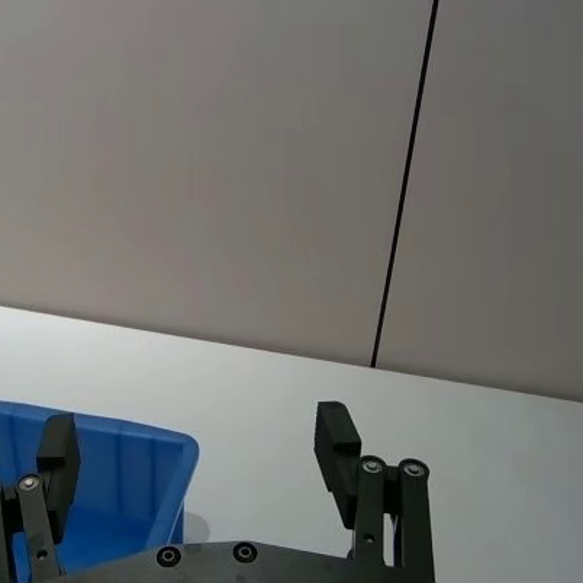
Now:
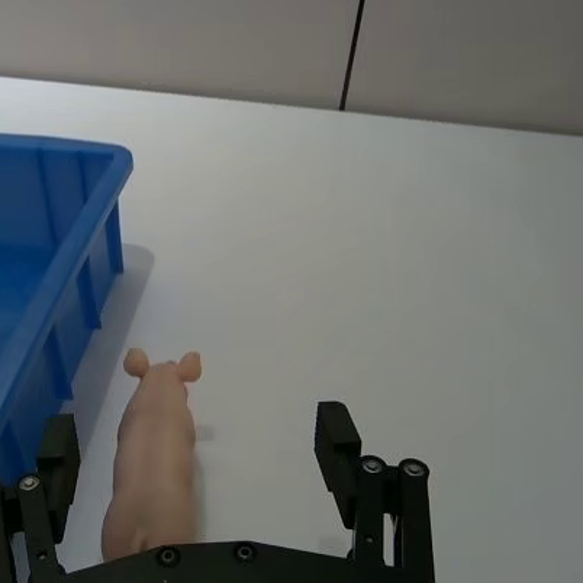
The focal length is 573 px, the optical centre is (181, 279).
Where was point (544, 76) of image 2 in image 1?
[556, 350]
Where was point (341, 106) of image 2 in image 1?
[372, 362]
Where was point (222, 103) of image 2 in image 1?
[266, 355]
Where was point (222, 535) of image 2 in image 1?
out of view
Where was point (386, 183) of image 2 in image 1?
[420, 450]
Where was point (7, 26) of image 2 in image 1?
[80, 278]
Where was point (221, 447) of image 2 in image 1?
out of view
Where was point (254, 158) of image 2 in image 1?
[297, 417]
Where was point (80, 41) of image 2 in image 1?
[142, 293]
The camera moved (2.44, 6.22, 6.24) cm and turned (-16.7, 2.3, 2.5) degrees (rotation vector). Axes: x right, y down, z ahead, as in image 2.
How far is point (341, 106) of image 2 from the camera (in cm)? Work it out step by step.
In image 1: (372, 362)
Lens distortion: small
With the camera's turn undone = (372, 362) rotated by (16.7, -2.3, -2.5) degrees = (347, 186)
Parallax in y = 186 − 106 = 80 px
Pixels from centre = 186 − 279 = -93 px
Depth = (focal length × move down − pixels from centre × move ahead) / parallax = (573 × 6.22 − (-93) × 6.24) / 80 = (3564.06 − (-580.32)) / 80 = 4144.38 / 80 = 51.8 cm
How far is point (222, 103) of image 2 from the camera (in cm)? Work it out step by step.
In image 1: (266, 355)
Lens distortion: small
With the camera's turn undone = (266, 355) rotated by (16.7, -2.3, -2.5) degrees = (242, 184)
Parallax in y = 184 − 103 = 81 px
Pixels from centre = 184 − 279 = -95 px
Depth = (focal length × move down − pixels from centre × move ahead) / parallax = (573 × 6.22 − (-95) × 6.24) / 81 = (3564.06 − (-592.8)) / 81 = 4156.86 / 81 = 51.3 cm
